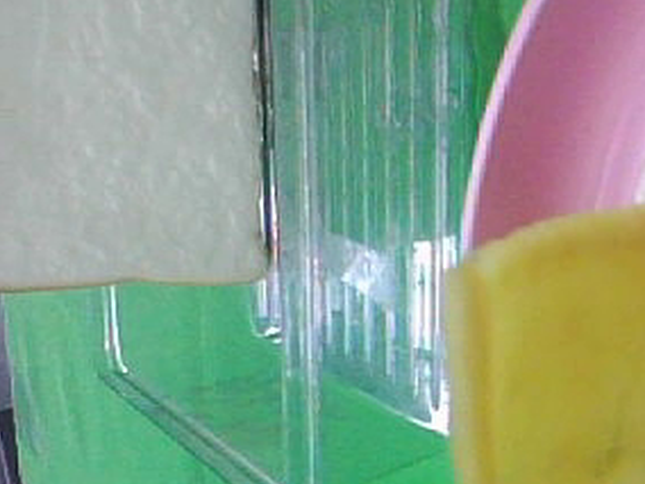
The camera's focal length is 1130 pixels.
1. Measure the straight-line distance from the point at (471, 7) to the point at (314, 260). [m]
0.066
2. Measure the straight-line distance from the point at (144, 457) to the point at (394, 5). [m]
0.279
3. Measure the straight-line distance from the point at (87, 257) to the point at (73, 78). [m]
0.049
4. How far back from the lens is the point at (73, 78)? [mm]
318
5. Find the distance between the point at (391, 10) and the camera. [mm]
276
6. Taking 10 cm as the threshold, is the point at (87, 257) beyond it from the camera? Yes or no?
yes
